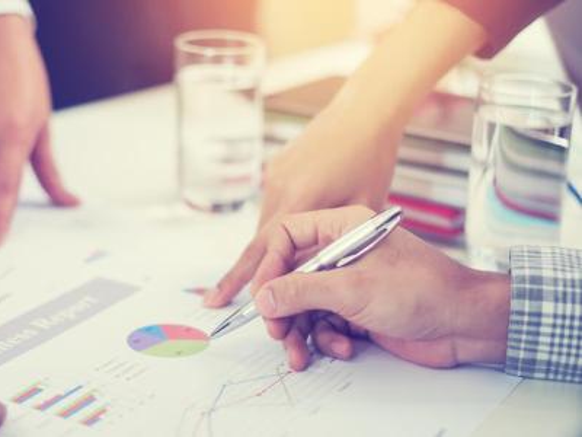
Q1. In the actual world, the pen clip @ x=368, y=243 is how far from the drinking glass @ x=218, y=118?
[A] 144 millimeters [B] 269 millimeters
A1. [B]

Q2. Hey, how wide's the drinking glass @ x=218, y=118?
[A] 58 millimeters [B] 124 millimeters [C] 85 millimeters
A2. [A]

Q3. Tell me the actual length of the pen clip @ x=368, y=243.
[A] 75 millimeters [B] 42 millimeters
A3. [B]

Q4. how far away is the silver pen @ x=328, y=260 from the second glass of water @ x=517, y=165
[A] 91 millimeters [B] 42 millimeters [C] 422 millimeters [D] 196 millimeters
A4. [D]

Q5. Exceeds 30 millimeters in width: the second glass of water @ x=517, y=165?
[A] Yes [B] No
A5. [A]

